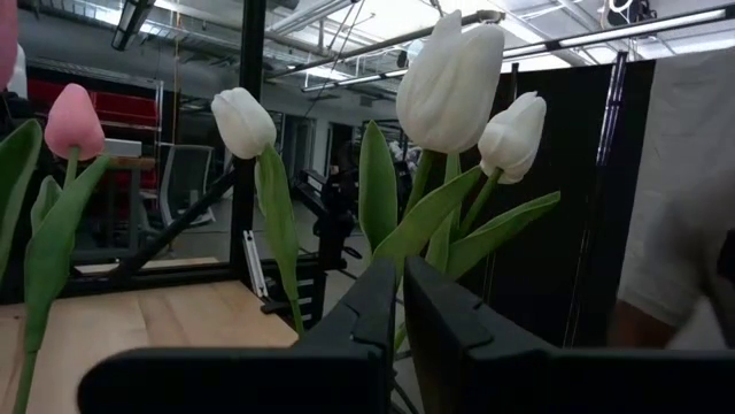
- depth to the spot at 56,135 (inches): 8.8
- the spot at 423,145 depth estimate (inches): 5.3
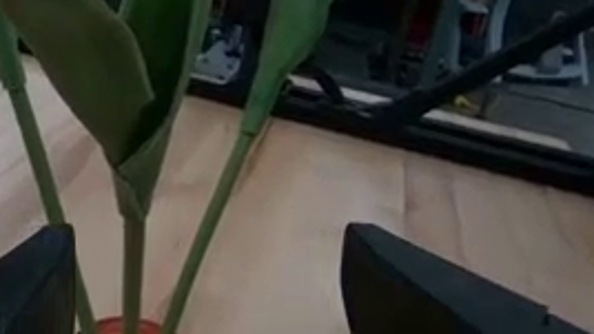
- depth to the spot at 584,286 (inches): 23.0
- the spot at 490,270 depth estimate (inches): 22.4
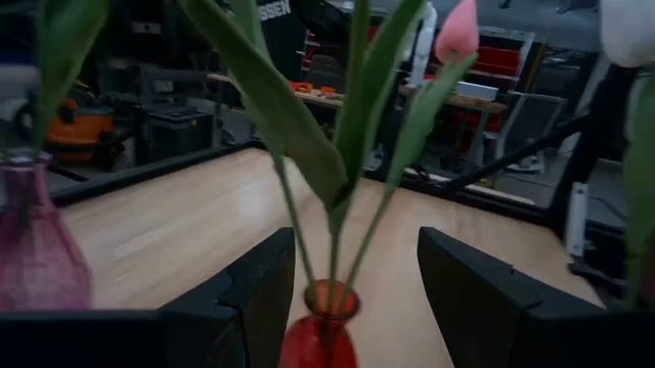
- depth to the spot at 454,339 (inches): 3.2
- the spot at 551,241 depth estimate (inches): 24.5
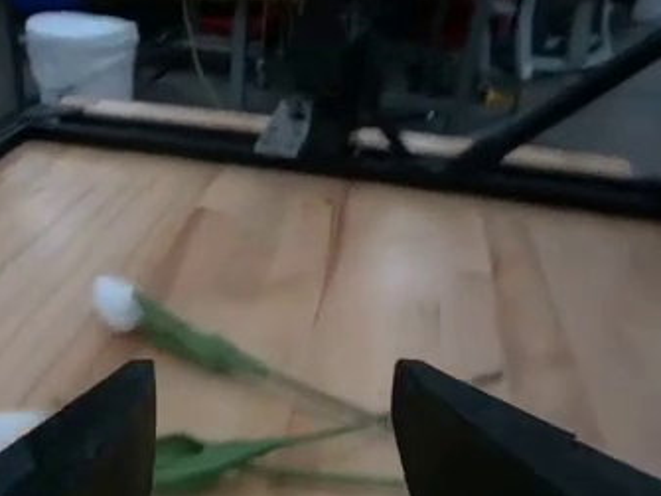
- depth to the spot at 531,408 (inches): 16.9
- the spot at 79,20 depth estimate (inches): 98.3
